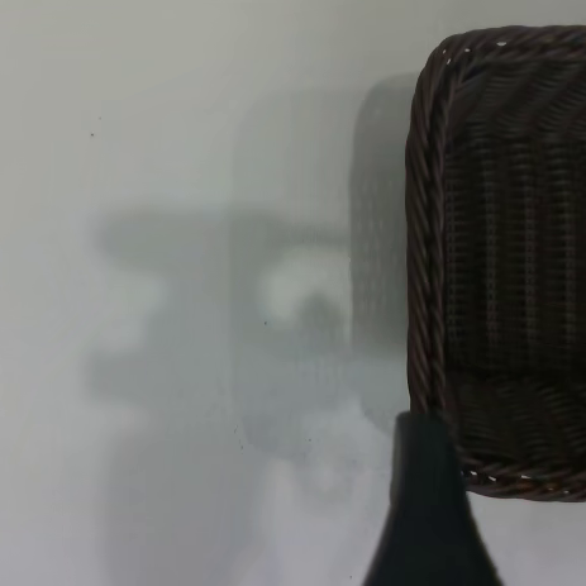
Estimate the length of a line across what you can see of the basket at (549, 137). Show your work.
Actual size ≈ 20.0 cm
Opposite edges: (547, 28), (547, 500)
Size in pixels = 500 - 28 = 472 px
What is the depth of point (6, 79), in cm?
41.2
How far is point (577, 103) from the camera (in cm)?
38.1
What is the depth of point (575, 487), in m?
0.33
